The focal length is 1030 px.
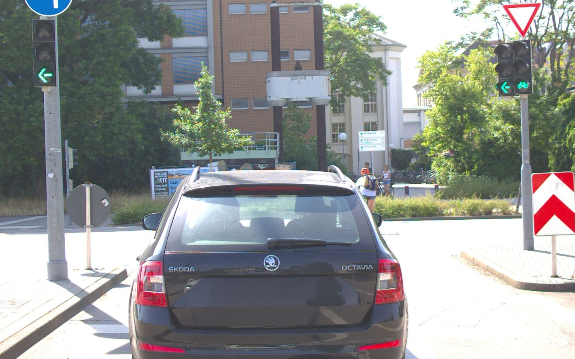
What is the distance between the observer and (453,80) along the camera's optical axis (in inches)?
2922

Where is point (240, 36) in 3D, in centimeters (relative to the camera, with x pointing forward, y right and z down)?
(7811, -347, -1056)

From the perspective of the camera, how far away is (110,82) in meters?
51.7

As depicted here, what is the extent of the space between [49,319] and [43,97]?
43174 mm

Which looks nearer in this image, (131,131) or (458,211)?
(458,211)

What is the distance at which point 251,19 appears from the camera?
7812 centimetres

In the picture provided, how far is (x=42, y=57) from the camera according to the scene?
4951 cm

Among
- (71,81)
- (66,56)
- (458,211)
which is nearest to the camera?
(458,211)

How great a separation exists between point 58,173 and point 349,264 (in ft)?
170

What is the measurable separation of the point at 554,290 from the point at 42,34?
40598 millimetres

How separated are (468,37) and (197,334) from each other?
2543 inches

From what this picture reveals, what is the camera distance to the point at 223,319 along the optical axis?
5528 mm

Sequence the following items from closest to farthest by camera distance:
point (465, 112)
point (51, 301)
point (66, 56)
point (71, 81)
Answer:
point (51, 301)
point (71, 81)
point (66, 56)
point (465, 112)

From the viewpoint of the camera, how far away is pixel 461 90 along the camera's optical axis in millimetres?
74073

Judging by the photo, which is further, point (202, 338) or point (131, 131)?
point (131, 131)

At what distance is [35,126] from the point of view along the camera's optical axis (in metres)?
49.3

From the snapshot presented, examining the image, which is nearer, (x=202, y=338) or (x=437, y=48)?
(x=202, y=338)

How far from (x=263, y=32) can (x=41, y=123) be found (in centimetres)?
3159

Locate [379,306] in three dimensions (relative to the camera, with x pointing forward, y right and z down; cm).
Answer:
(559, 51, 71)

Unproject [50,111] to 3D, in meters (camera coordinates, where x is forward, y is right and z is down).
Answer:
(49.69, -11.38, -3.12)

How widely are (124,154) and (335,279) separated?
177 feet

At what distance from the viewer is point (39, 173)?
62251mm

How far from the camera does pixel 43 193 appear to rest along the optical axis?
55520mm
